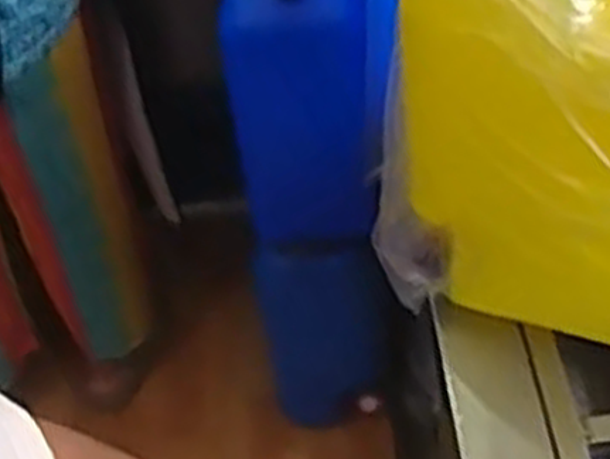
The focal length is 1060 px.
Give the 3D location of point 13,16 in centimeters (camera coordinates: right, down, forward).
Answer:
(-34.9, -25.5, 126.4)

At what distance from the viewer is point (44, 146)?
141.4 cm

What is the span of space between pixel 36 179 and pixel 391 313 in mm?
525

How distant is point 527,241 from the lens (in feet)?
3.072

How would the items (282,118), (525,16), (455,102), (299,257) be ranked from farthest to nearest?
1. (299,257)
2. (282,118)
3. (455,102)
4. (525,16)

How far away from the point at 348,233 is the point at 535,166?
56.3 cm

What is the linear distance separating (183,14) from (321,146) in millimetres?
429

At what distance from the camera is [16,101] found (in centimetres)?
132.2

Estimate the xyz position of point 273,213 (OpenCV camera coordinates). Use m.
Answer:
(-0.043, -0.023, 1.459)

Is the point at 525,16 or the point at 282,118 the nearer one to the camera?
the point at 525,16

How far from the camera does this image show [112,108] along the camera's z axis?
1.780 metres

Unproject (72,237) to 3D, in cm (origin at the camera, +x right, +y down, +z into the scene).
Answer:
(-34.4, 1.0, 158.9)

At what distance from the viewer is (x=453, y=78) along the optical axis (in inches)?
34.20

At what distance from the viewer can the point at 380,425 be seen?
1683 millimetres

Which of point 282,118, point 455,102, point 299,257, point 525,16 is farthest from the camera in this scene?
point 299,257

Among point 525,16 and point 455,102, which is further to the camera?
point 455,102

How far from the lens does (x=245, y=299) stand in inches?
76.34

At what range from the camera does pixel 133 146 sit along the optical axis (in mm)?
1834

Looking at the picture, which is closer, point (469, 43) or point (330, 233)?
point (469, 43)

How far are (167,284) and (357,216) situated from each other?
0.683m

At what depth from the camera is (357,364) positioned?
1651mm

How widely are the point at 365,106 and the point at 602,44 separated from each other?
0.510 meters

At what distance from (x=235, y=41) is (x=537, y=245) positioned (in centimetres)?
49.8
